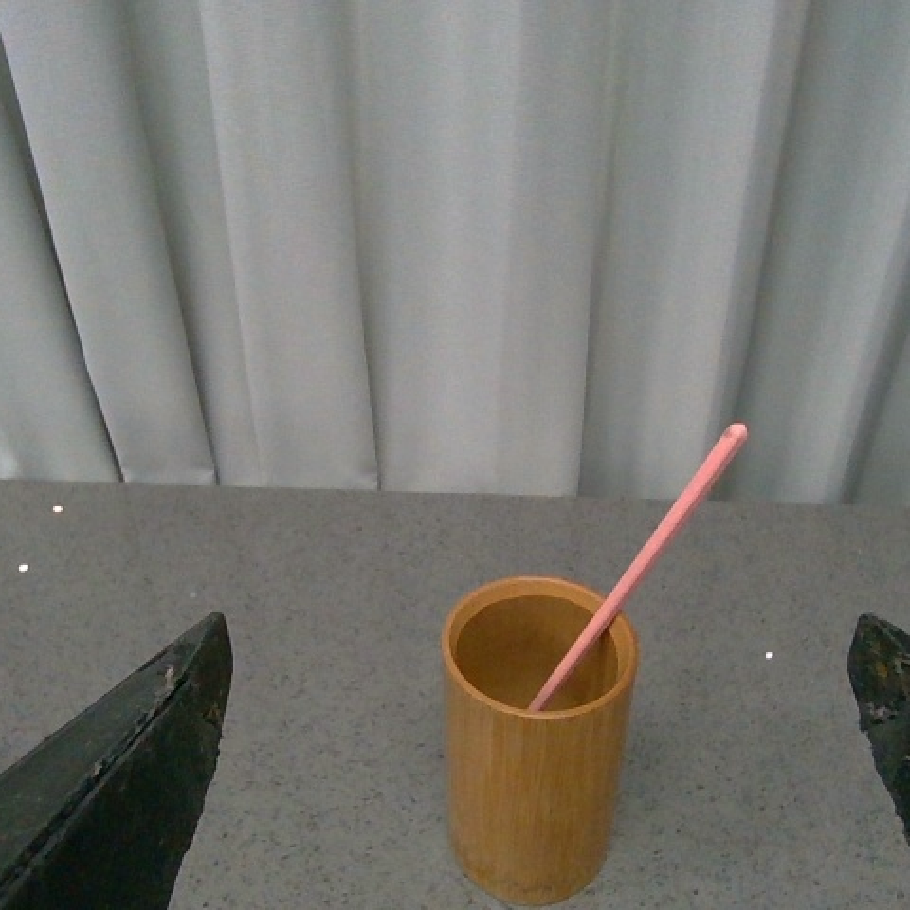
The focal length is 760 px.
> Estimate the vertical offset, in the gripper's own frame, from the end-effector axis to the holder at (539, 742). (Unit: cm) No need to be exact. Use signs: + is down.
16
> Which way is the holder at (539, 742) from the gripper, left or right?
right
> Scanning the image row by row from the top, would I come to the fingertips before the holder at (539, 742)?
yes
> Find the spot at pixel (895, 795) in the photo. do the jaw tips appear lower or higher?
higher
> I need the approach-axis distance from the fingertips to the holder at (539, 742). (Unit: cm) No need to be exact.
12
